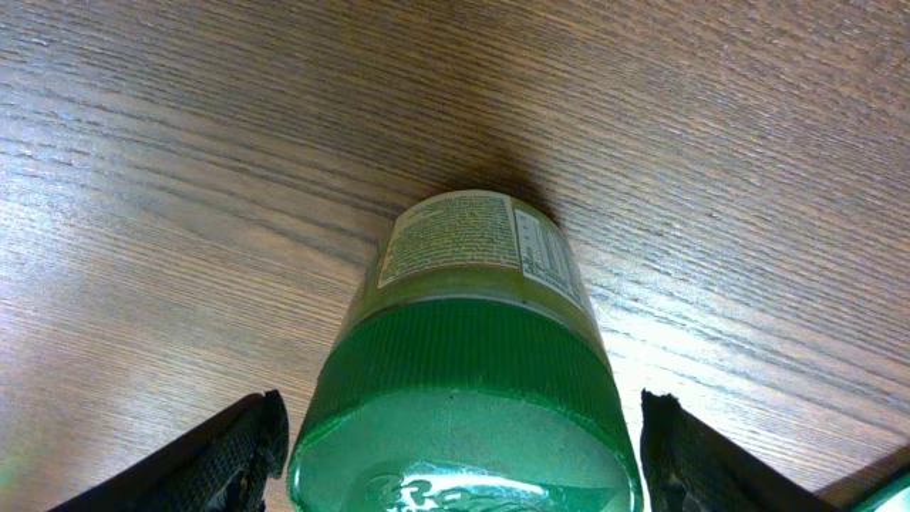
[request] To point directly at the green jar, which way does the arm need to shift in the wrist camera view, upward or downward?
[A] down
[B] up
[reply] [B]
